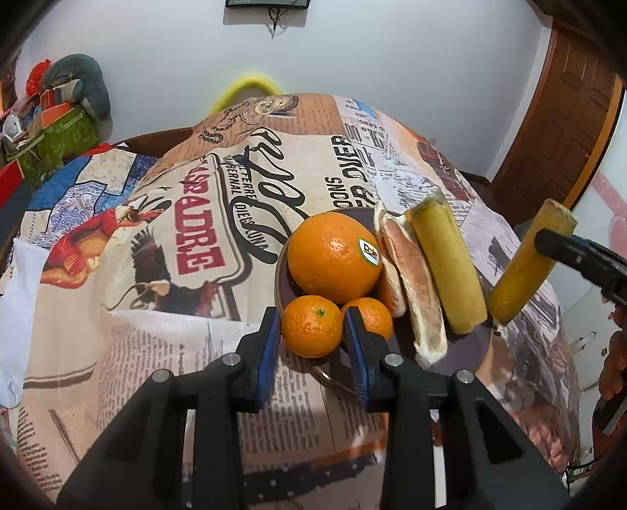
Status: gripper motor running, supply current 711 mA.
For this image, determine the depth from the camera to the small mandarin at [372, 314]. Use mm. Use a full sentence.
From the lens, the small mandarin at [372, 314] is about 140mm away.
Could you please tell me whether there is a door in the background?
Yes, there is.
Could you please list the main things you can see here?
I can see oranges, pale peeled segments, yellow stick-like pieces, a plate, a printed cloth, black grippers and a brown door.
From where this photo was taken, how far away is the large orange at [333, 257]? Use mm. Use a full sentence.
The large orange at [333, 257] lies at roughly 143mm from the camera.
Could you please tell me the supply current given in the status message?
It is 711 mA.
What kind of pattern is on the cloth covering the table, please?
A newspaper-style print with text and pictures.
